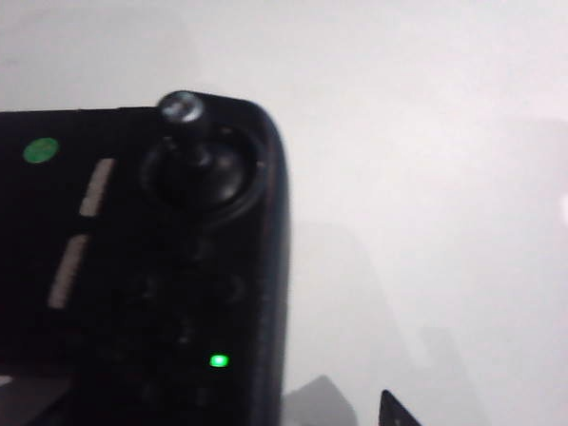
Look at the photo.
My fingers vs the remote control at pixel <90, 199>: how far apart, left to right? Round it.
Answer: Around 4 cm left.
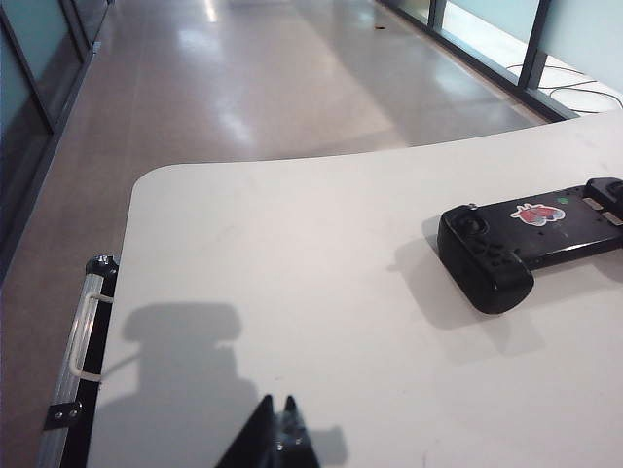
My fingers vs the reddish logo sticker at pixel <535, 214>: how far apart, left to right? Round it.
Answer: Around 22 cm right.
